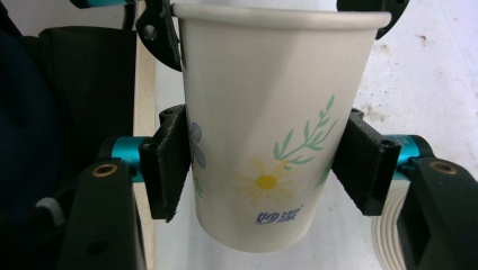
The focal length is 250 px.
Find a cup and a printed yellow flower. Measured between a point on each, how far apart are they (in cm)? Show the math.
Cup: at (274, 61), depth: about 5.8 cm
Printed yellow flower: at (263, 186), depth: about 7.8 cm
Difference across the image: about 3.4 cm
Depth difference = 7.8 - 5.8 = 2.0 cm
Distance = sqrt(difference across the image^2 + depth difference^2) = sqrt(3.4^2 + 2.0^2) = 3.9 cm
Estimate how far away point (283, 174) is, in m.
0.076
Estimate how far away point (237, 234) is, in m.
0.089
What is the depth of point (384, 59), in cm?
22.9
